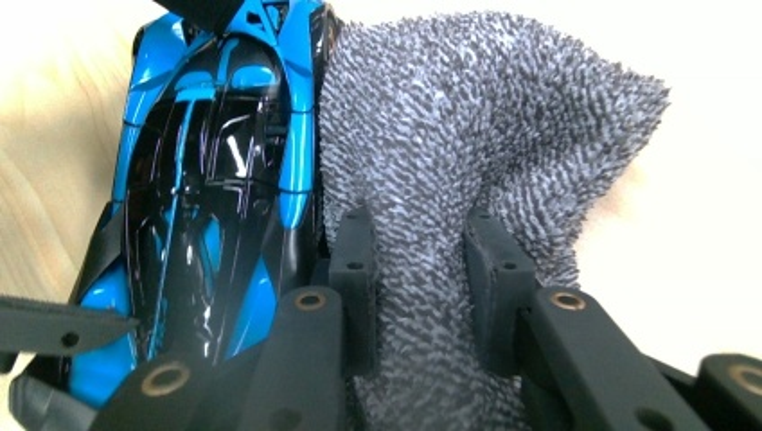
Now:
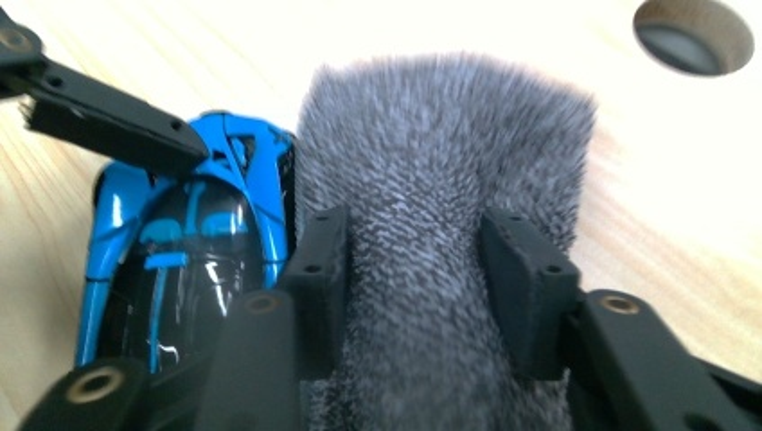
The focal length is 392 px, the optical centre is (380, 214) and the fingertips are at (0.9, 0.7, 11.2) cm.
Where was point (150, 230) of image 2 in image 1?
[183, 80]
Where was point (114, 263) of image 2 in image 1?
[147, 110]
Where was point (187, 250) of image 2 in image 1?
[216, 89]
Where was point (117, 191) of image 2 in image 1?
[155, 46]
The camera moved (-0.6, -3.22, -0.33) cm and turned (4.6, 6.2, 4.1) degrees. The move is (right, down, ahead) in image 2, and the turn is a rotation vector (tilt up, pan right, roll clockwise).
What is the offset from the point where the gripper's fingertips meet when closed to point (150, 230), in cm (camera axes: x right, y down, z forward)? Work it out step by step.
In image 1: (183, 80)
Lens distortion: small
With the camera's turn undone = (183, 80) rotated by (-4.6, -6.2, -4.1) degrees = (123, 123)
Disparity in y = 123 − 230 = -107 px
Pixels from centre = 123 − 214 = -91 px
Depth = (focal length × move down − pixels from centre × move ahead) ÷ disparity = (392 × (-3.22) − (-91) × (-0.33)) ÷ (-107) = (-1262.24 − 30.03) ÷ (-107) = -1292.27 ÷ (-107) = 12.1 cm
Right of the camera = (x − centre x) × depth ÷ focal length = (150 − 380) × 12.1 ÷ 392 = -7.1 cm
Down from the camera = (y − centre y) × depth ÷ focal length = (230 − 214) × 12.1 ÷ 392 = 0.5 cm
Offset = (right, down, depth) − fingertips = (-7.1, 0.5, 12.1) − (0.9, 0.7, 11.2) = (-8.0, -0.2, 0.9) cm
Would closing now pinch that exact spot? no
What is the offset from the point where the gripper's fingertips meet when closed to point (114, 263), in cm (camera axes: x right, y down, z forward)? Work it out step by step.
In image 1: (147, 110)
Lens distortion: small
With the camera's turn undone = (147, 110) rotated by (-4.6, -6.2, -4.1) degrees = (84, 156)
Disparity in y = 156 − 263 = -107 px
Pixels from centre = 156 − 214 = -58 px
Depth = (focal length × move down − pixels from centre × move ahead) ÷ disparity = (392 × (-3.22) − (-58) × (-0.33)) ÷ (-107) = (-1262.24 − 19.14) ÷ (-107) = -1281.38 ÷ (-107) = 12.0 cm
Right of the camera = (x − centre x) × depth ÷ focal length = (114 − 380) × 12.0 ÷ 392 = -8.1 cm
Down from the camera = (y − centre y) × depth ÷ focal length = (263 − 214) × 12.0 ÷ 392 = 1.5 cm
Offset = (right, down, depth) − fingertips = (-8.1, 1.5, 12.0) − (0.9, 0.7, 11.2) = (-9.0, 0.8, 0.8) cm
Would closing now pinch that exact spot? no
